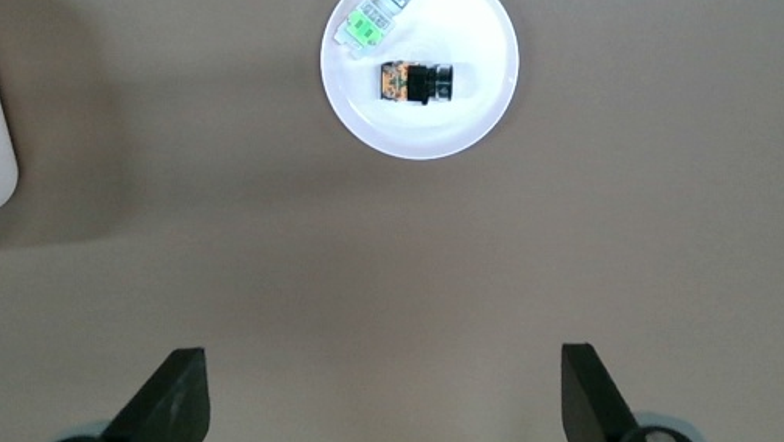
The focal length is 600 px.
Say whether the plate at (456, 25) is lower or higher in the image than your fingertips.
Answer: The plate at (456, 25) is higher in the image.
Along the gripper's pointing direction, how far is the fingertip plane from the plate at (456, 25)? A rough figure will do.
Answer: The plate at (456, 25) is 42 cm ahead.
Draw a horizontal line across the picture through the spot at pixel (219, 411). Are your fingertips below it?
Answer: No.
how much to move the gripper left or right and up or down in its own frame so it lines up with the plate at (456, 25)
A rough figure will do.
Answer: Shift 5 cm right and 12 cm up.
